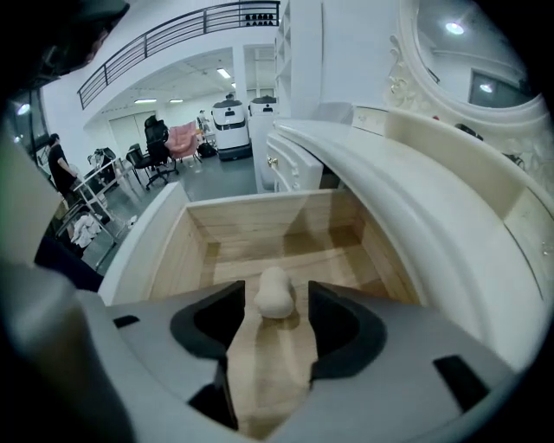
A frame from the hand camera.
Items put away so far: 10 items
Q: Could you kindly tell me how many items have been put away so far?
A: So far, 10 items have been put away.
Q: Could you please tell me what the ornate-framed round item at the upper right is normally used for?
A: Looking at one's reflection
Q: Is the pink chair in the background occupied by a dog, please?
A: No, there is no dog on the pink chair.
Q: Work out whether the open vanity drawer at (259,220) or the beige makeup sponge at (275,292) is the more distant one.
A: The open vanity drawer lies farther out.
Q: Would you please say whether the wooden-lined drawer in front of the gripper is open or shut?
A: The drawer is open.
